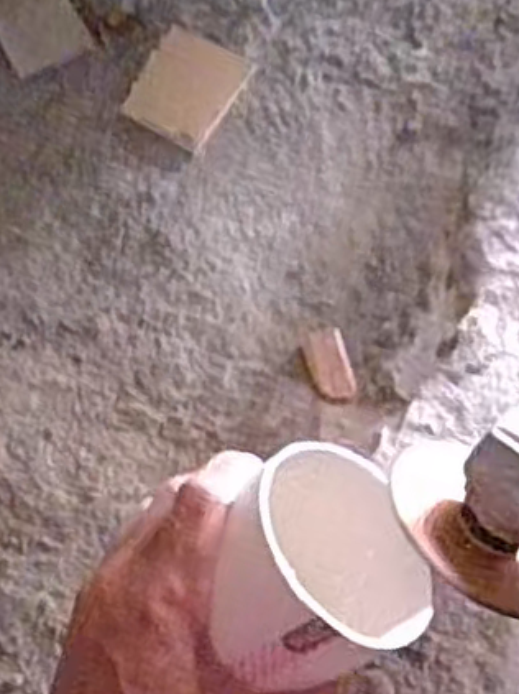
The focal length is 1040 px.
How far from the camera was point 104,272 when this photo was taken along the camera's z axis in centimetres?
57.3

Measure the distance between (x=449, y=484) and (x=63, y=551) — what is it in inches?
7.96

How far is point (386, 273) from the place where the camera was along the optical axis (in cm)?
57.6

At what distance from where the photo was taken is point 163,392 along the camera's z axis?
553mm

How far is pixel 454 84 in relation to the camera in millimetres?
615

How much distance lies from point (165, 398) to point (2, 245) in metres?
0.13

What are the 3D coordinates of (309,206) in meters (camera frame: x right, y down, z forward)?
(0.027, -0.077, 0.594)

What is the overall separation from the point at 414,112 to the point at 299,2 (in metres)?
0.10

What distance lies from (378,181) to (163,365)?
161 mm

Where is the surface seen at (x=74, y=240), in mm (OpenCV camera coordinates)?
(-102, -58, 577)

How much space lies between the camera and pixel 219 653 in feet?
1.25

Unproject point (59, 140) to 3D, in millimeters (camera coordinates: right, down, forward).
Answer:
(-113, -116, 597)

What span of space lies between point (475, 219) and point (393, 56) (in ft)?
0.42

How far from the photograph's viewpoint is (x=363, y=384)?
21.39 inches

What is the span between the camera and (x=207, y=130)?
605 mm

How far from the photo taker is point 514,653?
0.48 meters

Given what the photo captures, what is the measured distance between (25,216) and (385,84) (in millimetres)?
219

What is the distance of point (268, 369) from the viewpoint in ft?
1.83
